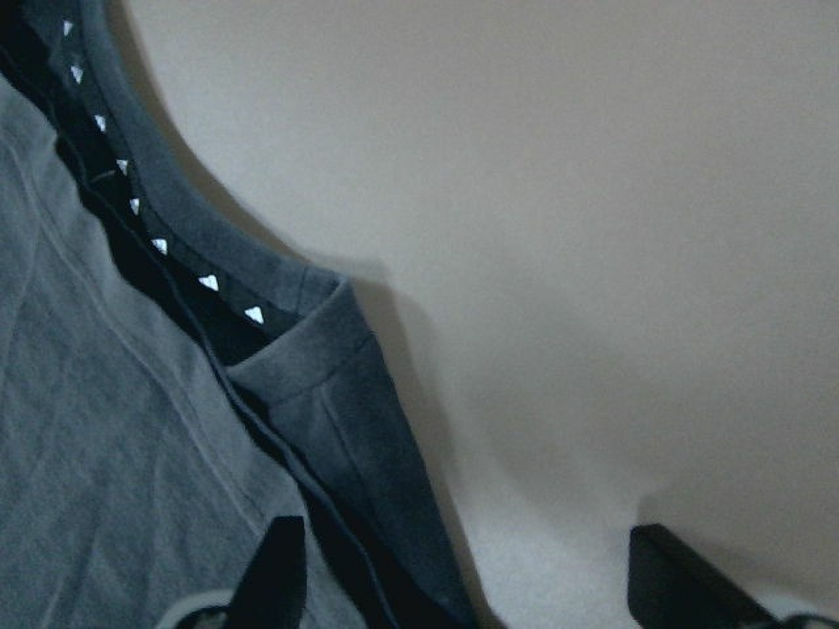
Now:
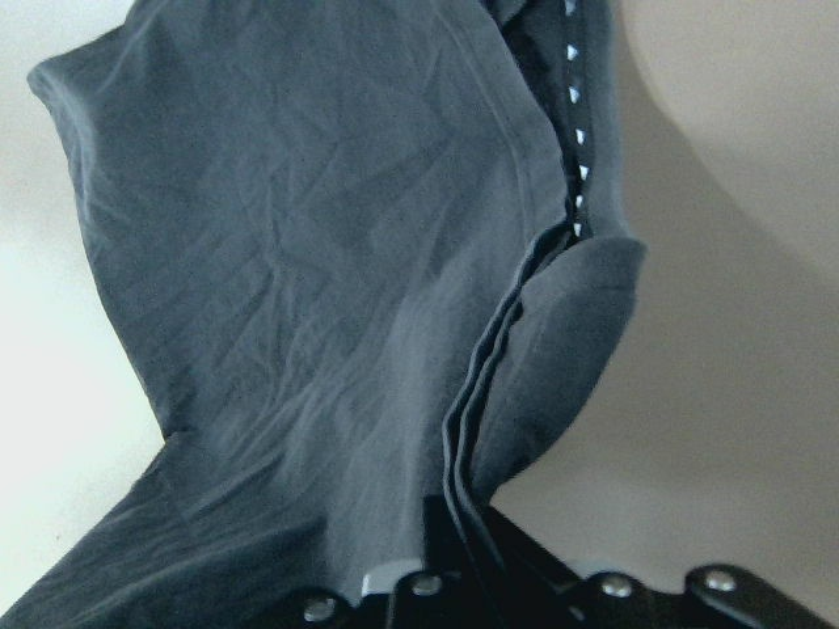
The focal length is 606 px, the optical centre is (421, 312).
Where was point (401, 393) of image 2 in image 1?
out of view
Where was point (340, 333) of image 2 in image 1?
out of view
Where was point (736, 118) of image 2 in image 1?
out of view
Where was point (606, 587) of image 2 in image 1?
on the gripper
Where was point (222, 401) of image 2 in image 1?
out of view
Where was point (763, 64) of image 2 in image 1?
out of view
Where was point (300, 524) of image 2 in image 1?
out of view
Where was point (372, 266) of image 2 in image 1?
out of view
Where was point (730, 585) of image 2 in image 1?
on the gripper
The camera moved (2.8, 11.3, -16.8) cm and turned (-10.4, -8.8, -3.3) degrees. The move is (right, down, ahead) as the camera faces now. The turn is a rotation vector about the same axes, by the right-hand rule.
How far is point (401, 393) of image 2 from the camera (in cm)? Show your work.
In image 1: out of view, so can't triangulate
Depth by eye ≈ 25.5 cm
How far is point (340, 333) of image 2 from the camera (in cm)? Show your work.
In image 1: out of view, so can't triangulate
Depth by eye ≈ 31.0 cm
